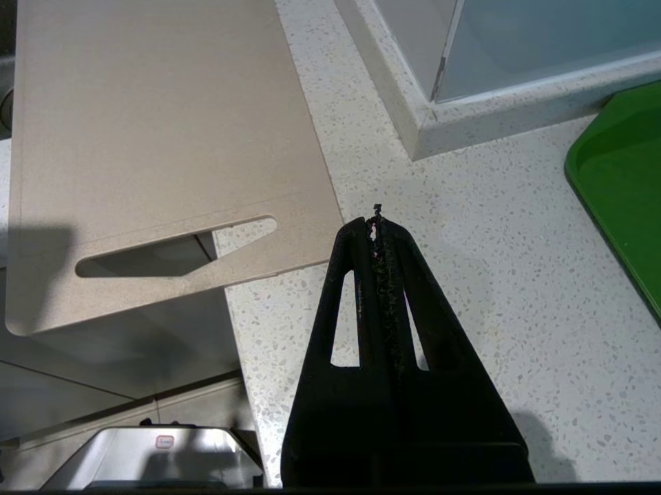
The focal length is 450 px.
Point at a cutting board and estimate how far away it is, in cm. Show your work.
Location: (162, 137)
Opposite edges: (11, 167), (327, 167)
Size in pixels = 327 - 11 = 316 px
Physical size: about 25.1 cm
Depth = focal length * physical size / size in pixels = 450 * 25.1 / 316 = 35.7 cm
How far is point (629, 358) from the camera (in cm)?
29.1
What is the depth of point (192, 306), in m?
0.340
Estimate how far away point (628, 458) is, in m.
0.265
